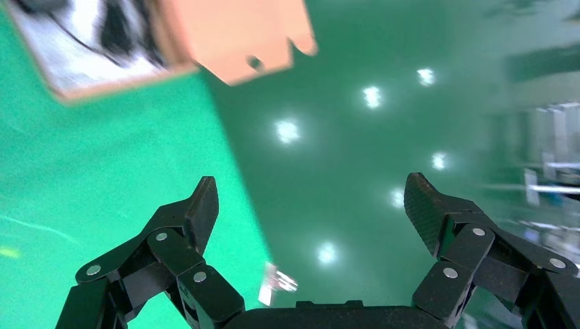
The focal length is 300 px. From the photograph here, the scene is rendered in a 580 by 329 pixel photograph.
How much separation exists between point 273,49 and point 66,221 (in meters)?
0.402

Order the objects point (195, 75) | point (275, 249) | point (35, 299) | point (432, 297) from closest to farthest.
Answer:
point (432, 297), point (35, 299), point (195, 75), point (275, 249)

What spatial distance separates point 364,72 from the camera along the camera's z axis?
722 millimetres

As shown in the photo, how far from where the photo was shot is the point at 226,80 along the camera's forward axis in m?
0.471

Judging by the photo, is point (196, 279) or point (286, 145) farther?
point (286, 145)

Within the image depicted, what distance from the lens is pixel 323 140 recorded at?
25.16 inches

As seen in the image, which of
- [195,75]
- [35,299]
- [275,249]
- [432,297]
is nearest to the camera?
[432,297]

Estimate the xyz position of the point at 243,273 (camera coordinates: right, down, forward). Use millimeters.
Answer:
(-86, 187, 526)

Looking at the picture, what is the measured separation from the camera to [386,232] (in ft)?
2.548

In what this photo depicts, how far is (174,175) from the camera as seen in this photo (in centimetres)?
45.6

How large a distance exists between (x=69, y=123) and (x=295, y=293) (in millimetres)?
477

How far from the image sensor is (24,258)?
1.158 feet

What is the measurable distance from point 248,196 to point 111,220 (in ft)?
0.700

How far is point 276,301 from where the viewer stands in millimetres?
571

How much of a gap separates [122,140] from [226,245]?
0.230m

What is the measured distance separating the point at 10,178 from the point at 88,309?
0.389 m

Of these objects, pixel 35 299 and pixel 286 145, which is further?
pixel 286 145

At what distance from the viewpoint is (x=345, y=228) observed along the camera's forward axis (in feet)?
2.250

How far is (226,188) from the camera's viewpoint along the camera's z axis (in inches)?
19.93

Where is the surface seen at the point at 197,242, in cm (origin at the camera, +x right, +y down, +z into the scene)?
(-3.7, 2.9, 11.6)

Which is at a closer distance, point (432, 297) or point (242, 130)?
point (432, 297)

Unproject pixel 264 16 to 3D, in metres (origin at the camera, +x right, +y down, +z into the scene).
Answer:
(-0.047, -0.254, 0.500)

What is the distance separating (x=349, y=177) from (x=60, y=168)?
53.1cm
